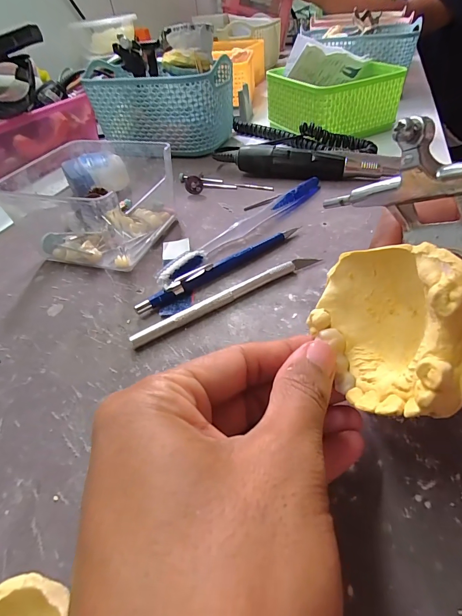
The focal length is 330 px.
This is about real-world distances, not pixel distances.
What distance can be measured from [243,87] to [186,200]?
272 mm

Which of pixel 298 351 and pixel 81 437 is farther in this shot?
pixel 81 437

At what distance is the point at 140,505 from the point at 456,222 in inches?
5.47

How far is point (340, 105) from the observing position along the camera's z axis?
0.360 m

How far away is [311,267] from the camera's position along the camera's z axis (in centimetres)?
23.0

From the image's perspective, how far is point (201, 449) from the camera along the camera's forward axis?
3.26 inches

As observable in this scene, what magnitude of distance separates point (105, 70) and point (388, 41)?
38.3cm

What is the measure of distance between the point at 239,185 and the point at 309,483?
30.5cm

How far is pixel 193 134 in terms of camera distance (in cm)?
37.4

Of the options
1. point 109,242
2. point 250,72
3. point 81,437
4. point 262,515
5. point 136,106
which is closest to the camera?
point 262,515

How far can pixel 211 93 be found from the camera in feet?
1.161

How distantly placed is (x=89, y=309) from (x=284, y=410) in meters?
0.168

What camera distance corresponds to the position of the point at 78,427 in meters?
0.166

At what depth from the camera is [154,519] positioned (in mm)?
68

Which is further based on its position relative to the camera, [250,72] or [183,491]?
[250,72]

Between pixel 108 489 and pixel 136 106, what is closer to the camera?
pixel 108 489

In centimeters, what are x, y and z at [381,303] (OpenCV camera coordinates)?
(6.2, -0.2, 13.4)

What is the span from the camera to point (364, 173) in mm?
310

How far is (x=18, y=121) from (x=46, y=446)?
1.191ft

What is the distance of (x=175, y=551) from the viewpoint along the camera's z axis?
63 mm

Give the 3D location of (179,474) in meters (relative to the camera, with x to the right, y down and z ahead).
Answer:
(-0.011, 0.037, 0.075)

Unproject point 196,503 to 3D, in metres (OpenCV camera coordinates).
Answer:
(-0.007, 0.040, 0.070)

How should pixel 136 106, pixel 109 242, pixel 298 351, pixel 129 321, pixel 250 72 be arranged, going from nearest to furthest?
1. pixel 298 351
2. pixel 129 321
3. pixel 109 242
4. pixel 136 106
5. pixel 250 72
